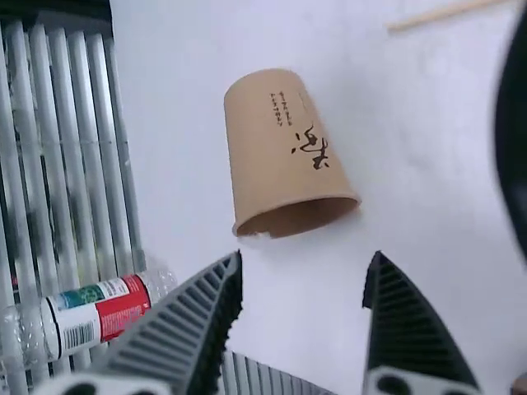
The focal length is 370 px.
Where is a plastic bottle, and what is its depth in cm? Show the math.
Pixel: (44, 331)
Opposite edges: (78, 289), (93, 345)
Apparent size = sqrt((93 - 78)^2 + (345 - 289)^2) = 58 px
Actual size: about 6.1 cm
Distance from the camera = focal length * actual size / apparent size = 370 * 6.1 / 58 = 38.9 cm
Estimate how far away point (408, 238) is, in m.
0.204
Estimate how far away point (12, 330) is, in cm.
36.0
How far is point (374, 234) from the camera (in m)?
0.222
